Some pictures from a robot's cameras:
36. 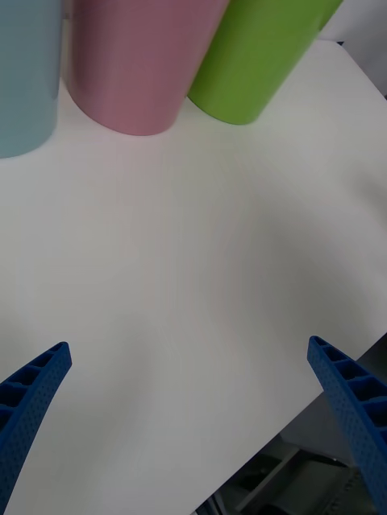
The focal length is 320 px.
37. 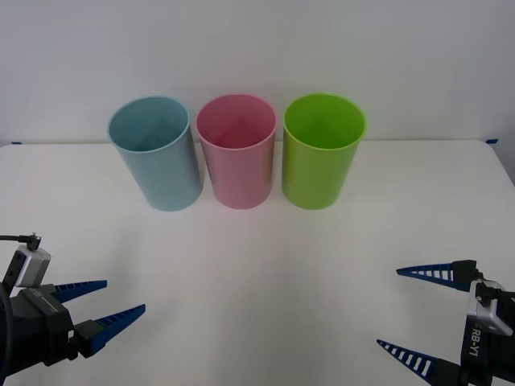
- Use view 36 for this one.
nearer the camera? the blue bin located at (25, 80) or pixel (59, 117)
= blue bin located at (25, 80)
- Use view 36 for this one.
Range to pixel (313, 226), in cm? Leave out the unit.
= 46.3
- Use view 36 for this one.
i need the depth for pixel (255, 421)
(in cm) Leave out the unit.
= 30.9
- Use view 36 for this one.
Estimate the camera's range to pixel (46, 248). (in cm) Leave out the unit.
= 30.3
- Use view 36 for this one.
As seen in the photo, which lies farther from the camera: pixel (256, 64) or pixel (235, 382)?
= pixel (256, 64)
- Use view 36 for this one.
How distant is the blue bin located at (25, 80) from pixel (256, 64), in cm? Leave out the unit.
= 28.8
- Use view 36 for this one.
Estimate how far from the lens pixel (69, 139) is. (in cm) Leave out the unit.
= 37.2
